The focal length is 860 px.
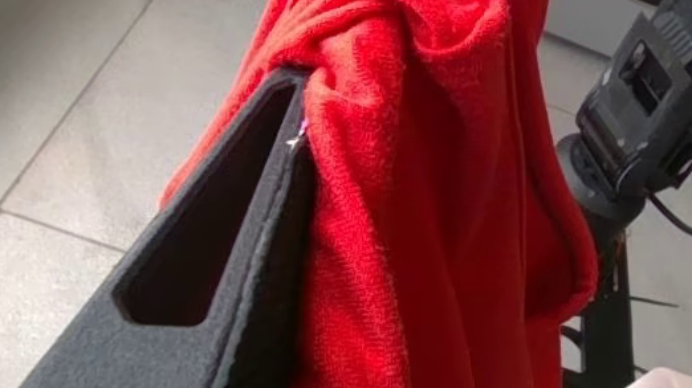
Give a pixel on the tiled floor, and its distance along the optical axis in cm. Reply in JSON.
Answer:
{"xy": [35, 88], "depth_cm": 130.8}

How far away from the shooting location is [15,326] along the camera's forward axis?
108.2 cm

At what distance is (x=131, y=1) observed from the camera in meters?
1.485

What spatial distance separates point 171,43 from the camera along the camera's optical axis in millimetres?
1449

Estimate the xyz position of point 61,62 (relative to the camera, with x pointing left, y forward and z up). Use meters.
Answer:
(0.416, 1.354, 0.199)

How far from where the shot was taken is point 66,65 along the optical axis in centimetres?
135.4

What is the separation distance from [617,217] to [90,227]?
78.1 centimetres

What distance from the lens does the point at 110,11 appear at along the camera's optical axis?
145.6 centimetres

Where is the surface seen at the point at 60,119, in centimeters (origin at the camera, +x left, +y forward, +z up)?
(39.4, 128.6, 10.8)

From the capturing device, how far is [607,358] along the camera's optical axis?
0.664 metres

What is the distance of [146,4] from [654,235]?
0.954 m

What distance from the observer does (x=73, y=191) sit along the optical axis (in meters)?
1.216

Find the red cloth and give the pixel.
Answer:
(419, 183)

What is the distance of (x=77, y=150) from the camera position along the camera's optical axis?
1.263 m
